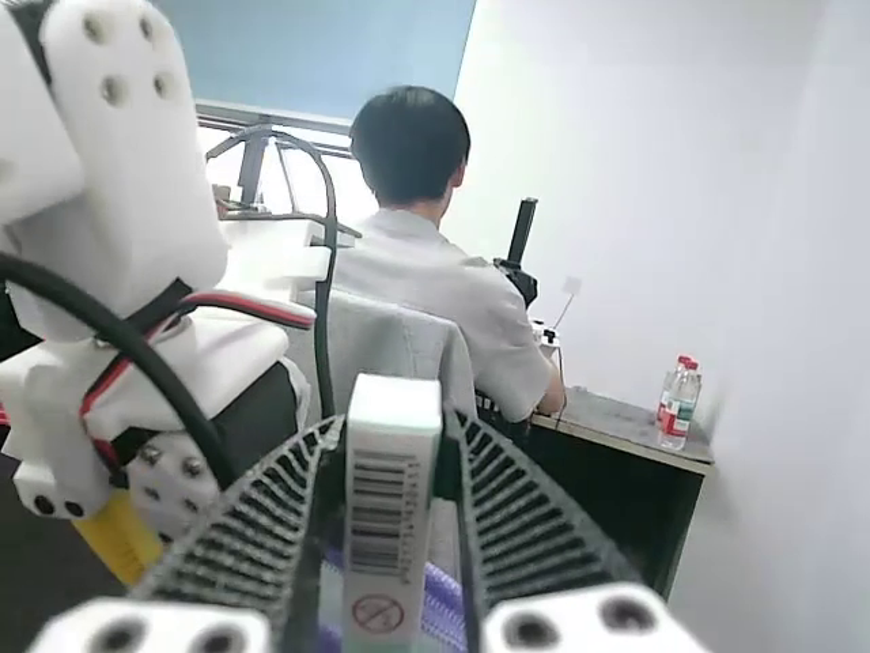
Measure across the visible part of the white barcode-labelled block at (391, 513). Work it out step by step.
True span: about 1.8 cm
Endpoints: (346, 512), (429, 514)
Span in pixels = sqrt((429 - 346)^2 + (514 - 512)^2) = 83 px
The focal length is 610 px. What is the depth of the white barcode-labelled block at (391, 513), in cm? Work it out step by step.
Depth = focal length * true span / span in pixels = 610 * 1.8 / 83 = 13.2 cm
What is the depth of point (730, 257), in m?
1.752
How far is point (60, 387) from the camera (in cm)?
17.0
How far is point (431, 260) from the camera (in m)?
0.941
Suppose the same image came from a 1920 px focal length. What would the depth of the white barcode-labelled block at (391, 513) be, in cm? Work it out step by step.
Depth = focal length * true span / span in pixels = 1920 * 1.8 / 83 = 41.6 cm
